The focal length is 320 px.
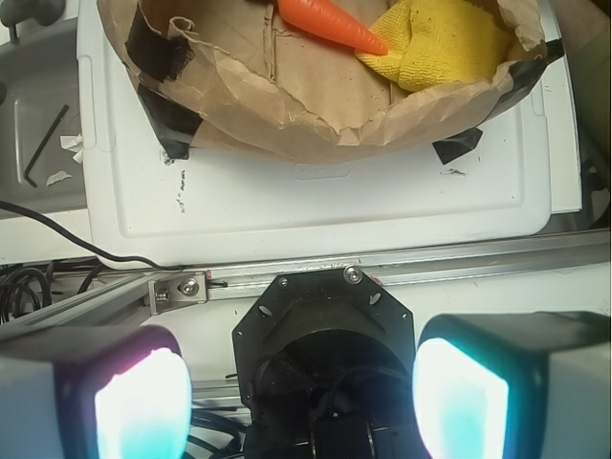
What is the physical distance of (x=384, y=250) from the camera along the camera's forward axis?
0.290m

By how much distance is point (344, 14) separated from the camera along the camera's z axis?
261mm

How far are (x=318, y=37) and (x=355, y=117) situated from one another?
0.082 metres

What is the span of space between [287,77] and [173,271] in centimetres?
20.9

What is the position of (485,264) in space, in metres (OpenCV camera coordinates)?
(0.184, 0.029, 0.290)

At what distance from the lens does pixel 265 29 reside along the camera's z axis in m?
0.288

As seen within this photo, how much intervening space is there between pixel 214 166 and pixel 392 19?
0.206 m

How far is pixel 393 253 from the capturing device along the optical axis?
0.289 m

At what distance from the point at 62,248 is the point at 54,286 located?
0.040 meters

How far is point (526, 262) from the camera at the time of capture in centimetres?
29.0

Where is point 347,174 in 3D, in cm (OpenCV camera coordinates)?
(5.2, -5.4, 28.8)

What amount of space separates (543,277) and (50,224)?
496mm

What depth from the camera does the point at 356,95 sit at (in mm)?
288

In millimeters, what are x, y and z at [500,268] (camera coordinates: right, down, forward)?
(200, 33, 290)

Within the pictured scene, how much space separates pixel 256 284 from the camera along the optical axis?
0.958 ft

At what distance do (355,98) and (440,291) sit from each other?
197mm

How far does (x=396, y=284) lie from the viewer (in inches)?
11.43

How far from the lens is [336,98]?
0.949ft
